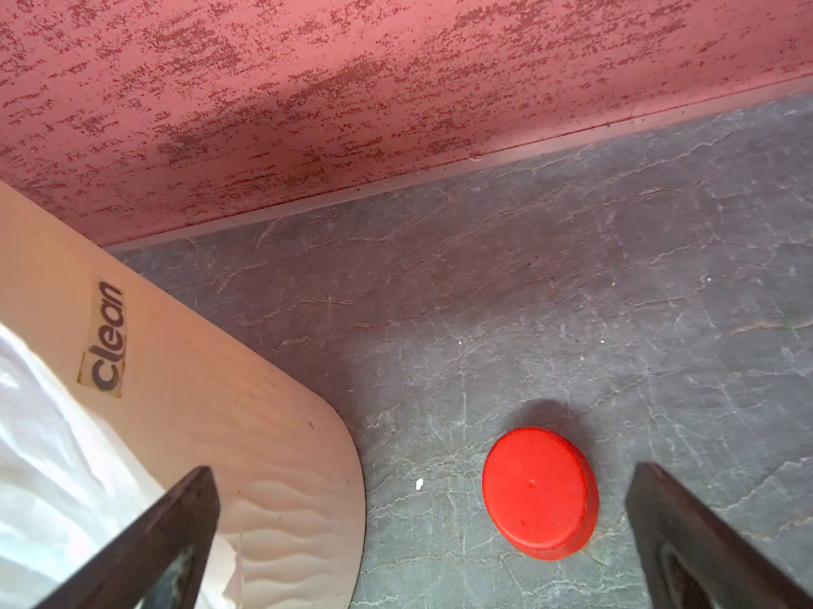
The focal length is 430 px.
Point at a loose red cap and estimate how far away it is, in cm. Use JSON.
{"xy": [538, 492], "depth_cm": 25.8}
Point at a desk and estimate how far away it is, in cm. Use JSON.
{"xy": [737, 275], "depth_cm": 30.1}
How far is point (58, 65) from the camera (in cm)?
42.1
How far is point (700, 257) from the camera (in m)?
0.316
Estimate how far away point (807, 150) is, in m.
0.322
